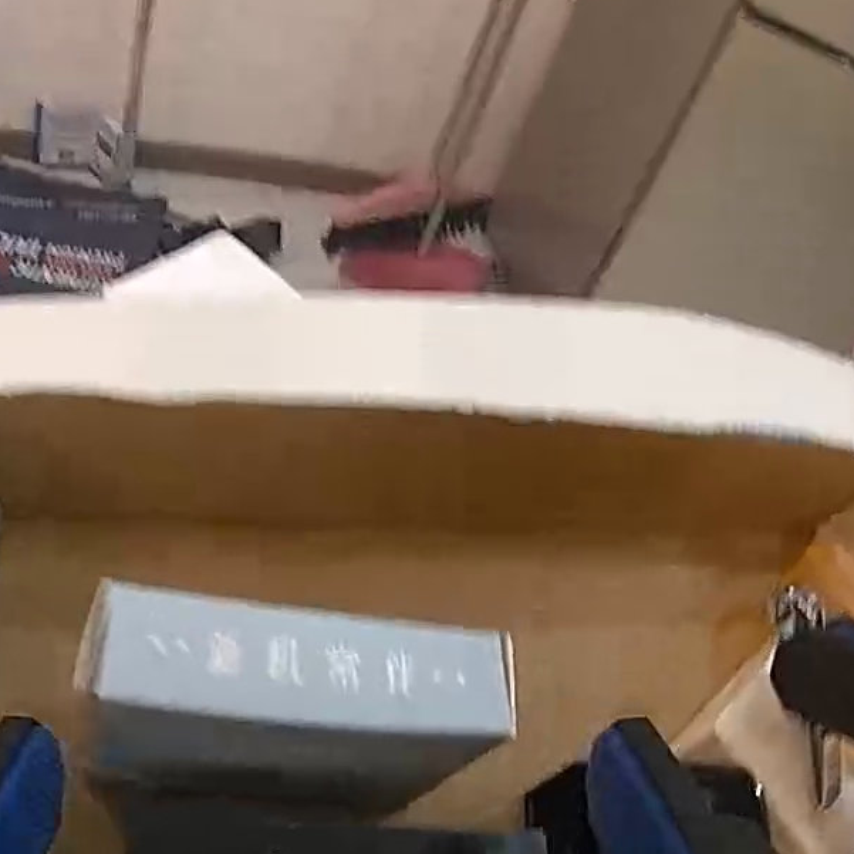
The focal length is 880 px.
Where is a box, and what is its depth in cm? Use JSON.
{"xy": [212, 696], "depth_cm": 11.8}
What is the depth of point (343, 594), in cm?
18.5
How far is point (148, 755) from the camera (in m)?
0.130
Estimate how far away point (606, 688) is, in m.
0.189
